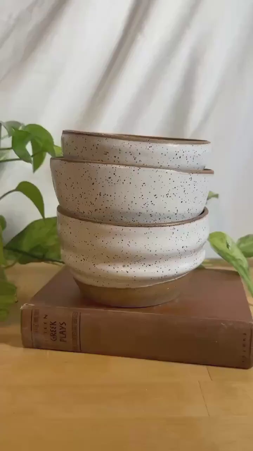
length (the top bowl of stack located at (136, 150)) (cm):
13.1
the ceramic bowl located at (129, 192) longest visible dimension (cm):
13.8
range to the stack of bowls (cm):
53.9
the brown rim of bowl located at (132, 166) len (cm):
14.9
the stack of bowls - width (cm):
15.7
the bottom bowl of stack located at (131, 258) overall length (cm):
13.1
